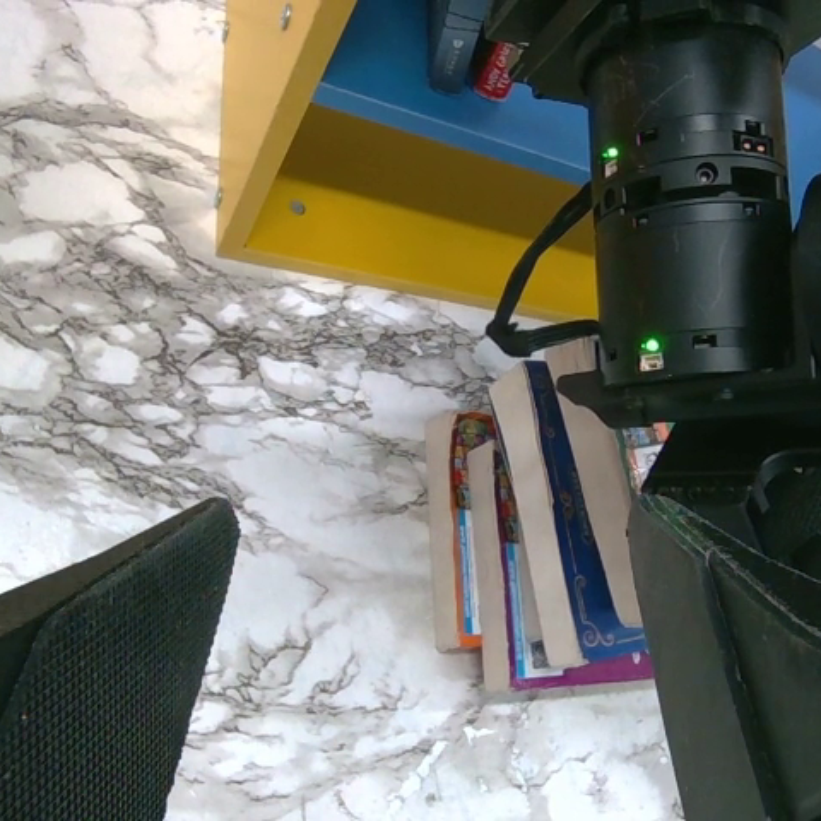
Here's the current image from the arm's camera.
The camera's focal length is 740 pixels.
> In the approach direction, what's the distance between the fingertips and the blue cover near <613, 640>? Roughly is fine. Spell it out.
Six centimetres.
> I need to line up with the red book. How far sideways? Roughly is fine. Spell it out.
Two centimetres right.
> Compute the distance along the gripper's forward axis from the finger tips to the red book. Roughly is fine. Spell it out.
Twenty-six centimetres.
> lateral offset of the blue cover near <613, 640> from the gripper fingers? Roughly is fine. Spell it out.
Seven centimetres right.
